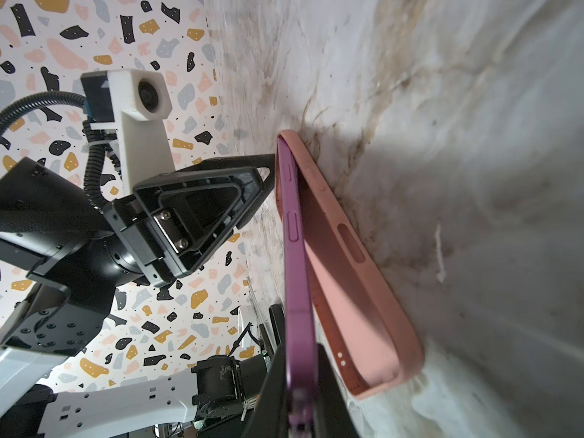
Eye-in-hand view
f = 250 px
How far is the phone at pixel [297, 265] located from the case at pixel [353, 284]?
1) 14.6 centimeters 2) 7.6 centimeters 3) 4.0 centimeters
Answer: 3
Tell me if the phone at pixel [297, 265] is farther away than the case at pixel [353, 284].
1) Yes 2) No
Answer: 2
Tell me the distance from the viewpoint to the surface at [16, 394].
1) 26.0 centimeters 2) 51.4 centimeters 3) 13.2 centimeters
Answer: 1
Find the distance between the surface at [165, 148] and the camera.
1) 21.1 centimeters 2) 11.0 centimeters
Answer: 1
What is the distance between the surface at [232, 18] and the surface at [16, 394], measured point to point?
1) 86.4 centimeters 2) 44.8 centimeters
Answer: 2
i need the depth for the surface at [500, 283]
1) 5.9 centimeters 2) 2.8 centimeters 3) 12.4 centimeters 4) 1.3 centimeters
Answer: 1
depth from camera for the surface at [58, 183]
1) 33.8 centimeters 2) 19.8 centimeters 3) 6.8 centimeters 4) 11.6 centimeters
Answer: 2
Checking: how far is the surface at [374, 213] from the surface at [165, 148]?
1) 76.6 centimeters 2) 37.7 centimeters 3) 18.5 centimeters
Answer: 3
